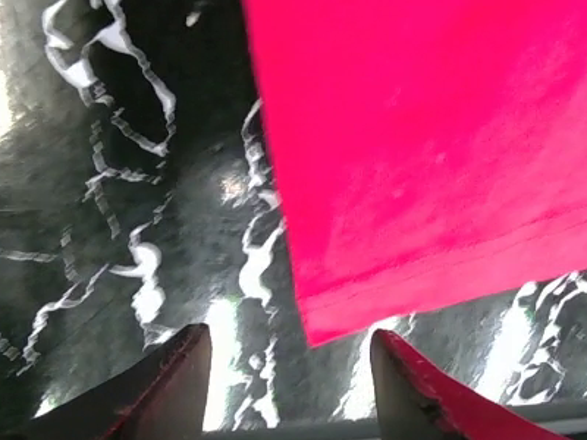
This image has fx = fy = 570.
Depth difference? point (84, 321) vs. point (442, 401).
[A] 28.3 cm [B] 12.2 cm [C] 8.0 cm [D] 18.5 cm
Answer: C
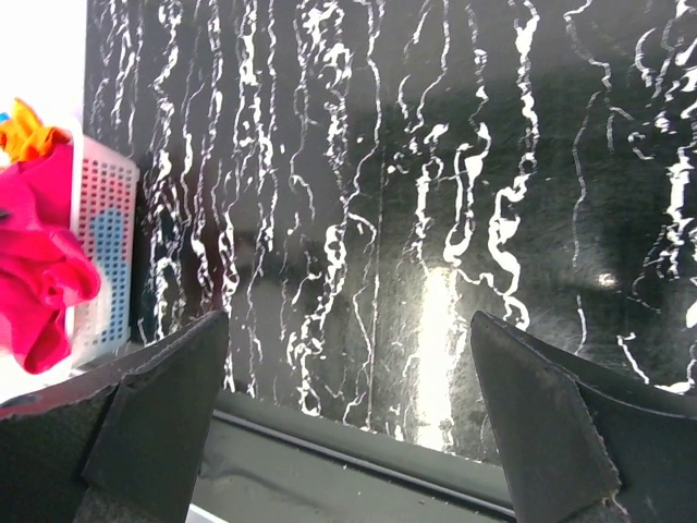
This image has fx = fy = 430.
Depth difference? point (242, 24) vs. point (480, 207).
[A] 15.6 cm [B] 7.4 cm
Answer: A
